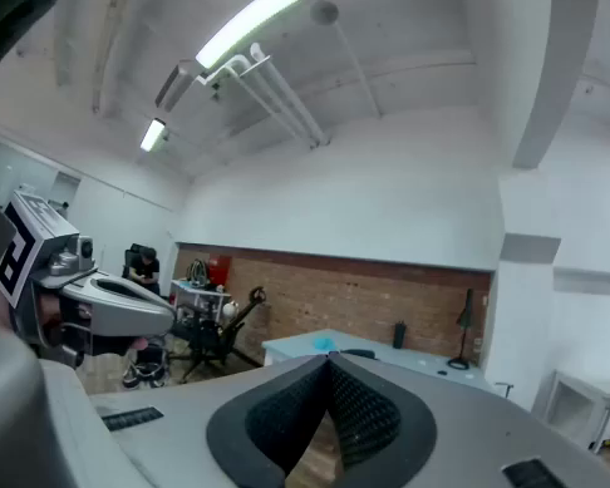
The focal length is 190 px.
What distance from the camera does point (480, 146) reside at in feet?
3.646

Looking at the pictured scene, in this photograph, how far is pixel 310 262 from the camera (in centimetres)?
193.6

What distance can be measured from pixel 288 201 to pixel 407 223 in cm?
134.9

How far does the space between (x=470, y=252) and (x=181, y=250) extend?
516.3cm

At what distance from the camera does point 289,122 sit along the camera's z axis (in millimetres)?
2025

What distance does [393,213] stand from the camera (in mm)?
1434

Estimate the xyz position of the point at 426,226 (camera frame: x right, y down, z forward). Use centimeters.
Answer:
(90.1, -14.4, 125.3)

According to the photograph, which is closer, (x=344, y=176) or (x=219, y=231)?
(x=344, y=176)

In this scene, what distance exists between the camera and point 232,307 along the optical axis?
188.1cm

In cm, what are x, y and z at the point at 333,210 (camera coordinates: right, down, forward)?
(26.6, -32.7, 179.5)

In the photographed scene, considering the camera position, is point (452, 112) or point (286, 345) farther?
point (452, 112)

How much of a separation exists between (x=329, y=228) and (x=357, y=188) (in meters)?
0.460

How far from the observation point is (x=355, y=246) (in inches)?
61.26

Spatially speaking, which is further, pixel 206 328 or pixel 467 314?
pixel 206 328

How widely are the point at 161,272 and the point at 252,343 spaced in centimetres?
338.7

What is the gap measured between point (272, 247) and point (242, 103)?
1.960 metres

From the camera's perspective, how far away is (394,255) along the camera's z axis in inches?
52.90

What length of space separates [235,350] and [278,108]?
3020mm

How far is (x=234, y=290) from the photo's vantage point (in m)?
2.567

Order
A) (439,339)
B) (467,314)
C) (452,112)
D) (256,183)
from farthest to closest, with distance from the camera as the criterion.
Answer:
(256,183) → (452,112) → (439,339) → (467,314)

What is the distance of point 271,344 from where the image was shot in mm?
998

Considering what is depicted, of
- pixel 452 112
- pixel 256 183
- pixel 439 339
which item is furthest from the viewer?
pixel 256 183

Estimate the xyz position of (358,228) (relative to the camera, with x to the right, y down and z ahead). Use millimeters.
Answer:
(454, -133, 1584)
